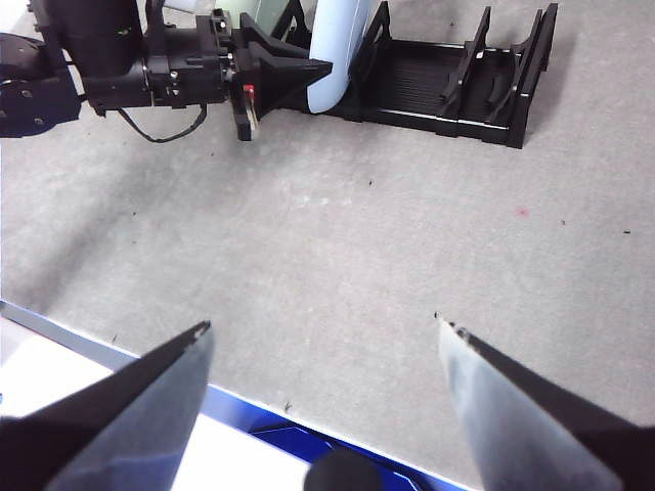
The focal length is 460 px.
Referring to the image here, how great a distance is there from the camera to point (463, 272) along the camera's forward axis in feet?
1.434

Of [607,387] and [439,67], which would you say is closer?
[607,387]

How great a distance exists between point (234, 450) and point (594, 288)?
35.0cm

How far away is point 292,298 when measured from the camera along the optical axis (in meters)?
0.472

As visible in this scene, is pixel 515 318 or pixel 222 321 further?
pixel 222 321

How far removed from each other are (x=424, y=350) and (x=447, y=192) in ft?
0.541

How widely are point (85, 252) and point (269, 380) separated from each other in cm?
30.1

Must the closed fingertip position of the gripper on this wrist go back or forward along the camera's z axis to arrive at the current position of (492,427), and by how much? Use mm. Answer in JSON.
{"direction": "back", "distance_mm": 31}

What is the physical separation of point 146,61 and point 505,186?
0.346m

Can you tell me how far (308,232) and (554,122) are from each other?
0.280 m

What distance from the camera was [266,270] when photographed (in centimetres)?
49.4

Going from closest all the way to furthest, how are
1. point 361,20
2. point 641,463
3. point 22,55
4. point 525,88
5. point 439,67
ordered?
point 641,463 → point 22,55 → point 525,88 → point 361,20 → point 439,67

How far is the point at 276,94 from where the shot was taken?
442mm

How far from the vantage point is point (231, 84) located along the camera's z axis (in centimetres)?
40.0

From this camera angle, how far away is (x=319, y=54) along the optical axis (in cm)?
43.9

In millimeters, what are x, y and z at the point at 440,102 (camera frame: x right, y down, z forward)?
(117, -158, 518)

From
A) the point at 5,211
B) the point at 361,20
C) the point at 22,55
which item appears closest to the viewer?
the point at 22,55

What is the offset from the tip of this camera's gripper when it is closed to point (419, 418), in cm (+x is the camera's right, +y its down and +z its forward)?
(7.1, 12.3, 26.0)

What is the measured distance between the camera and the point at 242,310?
48.1 centimetres

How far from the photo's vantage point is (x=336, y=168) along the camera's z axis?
52.7 cm

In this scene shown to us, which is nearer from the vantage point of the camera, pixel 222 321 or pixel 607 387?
pixel 607 387

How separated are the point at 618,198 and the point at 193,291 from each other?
434 millimetres

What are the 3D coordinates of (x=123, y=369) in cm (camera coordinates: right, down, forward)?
(-4.4, 2.6, 9.5)

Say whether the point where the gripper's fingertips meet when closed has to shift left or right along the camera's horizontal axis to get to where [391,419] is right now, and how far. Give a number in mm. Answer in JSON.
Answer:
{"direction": "right", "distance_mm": 48}

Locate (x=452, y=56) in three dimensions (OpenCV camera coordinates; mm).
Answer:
(135, -216, 534)

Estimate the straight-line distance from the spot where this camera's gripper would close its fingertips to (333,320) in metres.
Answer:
0.321

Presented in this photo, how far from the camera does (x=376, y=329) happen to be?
43.6 cm
